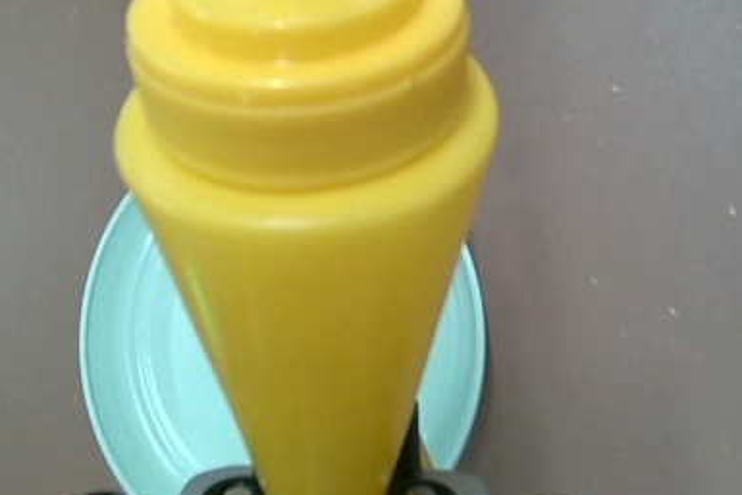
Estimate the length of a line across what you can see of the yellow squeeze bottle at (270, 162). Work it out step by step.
Real size ≈ 3.4 cm
Edges: (117, 123), (471, 215)
Size in pixels = √((471 - 117)² + (215 - 123)²) = 366 px
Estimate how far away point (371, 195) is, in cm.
6.3
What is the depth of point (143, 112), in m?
0.065
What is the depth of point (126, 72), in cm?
40.3
